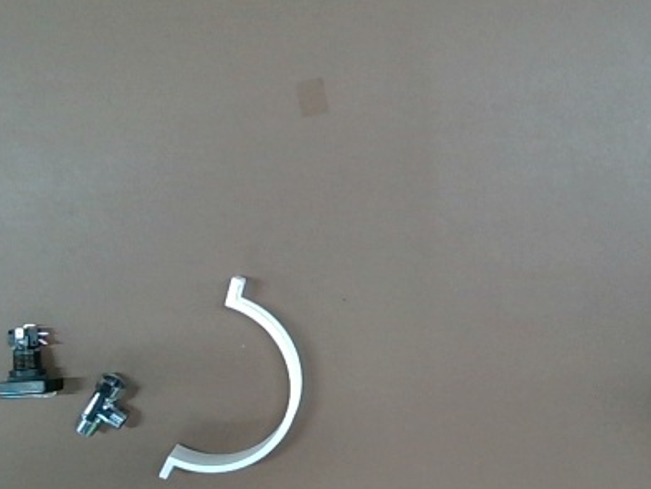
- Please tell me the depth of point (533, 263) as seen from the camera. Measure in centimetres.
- 54.7 centimetres
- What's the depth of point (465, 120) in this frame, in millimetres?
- 549 millimetres
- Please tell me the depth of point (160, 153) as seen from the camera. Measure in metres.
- 0.571 metres
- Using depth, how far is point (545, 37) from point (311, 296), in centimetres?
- 29.2 centimetres
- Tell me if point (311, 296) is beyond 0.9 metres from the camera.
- no
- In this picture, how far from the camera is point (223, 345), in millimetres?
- 572 millimetres
